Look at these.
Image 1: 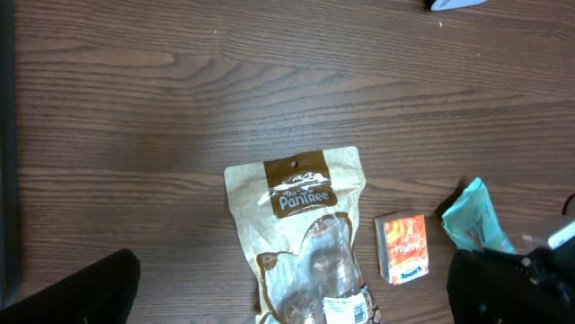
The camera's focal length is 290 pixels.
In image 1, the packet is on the right.
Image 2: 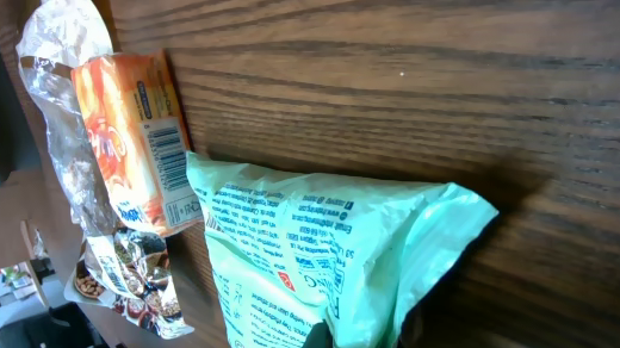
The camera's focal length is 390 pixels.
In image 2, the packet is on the left.
